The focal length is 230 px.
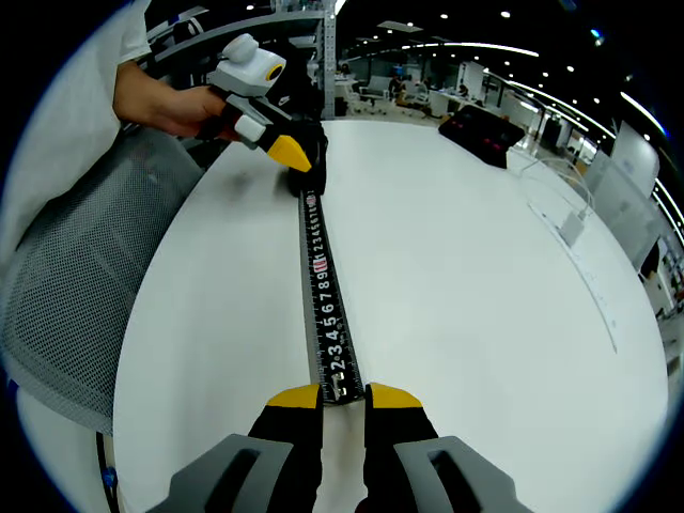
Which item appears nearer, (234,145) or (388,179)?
(388,179)

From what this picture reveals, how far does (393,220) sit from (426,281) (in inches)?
3.41

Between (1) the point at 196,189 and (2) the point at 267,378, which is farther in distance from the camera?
(1) the point at 196,189

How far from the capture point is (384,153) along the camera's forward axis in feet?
1.209

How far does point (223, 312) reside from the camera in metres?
0.159

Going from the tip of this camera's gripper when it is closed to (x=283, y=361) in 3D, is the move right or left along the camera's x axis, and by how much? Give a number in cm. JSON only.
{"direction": "left", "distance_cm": 4.4}

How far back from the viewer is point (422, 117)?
11.394 feet

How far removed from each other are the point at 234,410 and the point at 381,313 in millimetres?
123

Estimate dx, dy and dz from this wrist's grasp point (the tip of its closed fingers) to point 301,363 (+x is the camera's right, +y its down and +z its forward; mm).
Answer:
(-32, -2, 12)

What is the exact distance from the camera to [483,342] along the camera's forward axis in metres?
0.142

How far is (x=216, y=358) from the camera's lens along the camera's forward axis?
0.437 ft

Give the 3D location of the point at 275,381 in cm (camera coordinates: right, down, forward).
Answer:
(-4.4, 6.9, 12.8)

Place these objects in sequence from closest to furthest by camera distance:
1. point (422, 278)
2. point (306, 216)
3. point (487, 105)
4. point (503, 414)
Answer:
point (503, 414), point (422, 278), point (306, 216), point (487, 105)

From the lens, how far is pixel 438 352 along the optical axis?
141 mm

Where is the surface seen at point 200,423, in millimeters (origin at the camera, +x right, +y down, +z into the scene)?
(-95, 100, 102)

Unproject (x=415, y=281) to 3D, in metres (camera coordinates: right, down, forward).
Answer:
(0.059, 0.008, 0.182)

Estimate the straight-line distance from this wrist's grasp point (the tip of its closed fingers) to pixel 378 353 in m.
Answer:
0.026

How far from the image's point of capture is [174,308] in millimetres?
157

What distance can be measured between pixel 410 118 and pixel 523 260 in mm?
4273

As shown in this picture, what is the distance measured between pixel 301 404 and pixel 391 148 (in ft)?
1.460

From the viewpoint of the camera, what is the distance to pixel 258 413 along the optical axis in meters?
0.113

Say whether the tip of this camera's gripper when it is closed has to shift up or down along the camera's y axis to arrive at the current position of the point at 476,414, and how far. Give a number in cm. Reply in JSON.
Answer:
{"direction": "down", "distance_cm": 3.3}

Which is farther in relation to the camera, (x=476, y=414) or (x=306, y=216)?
(x=306, y=216)

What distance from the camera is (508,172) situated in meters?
0.382

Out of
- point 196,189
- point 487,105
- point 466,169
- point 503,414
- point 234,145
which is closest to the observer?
point 503,414

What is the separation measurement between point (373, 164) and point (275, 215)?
191 mm

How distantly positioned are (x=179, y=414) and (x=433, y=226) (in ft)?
0.958
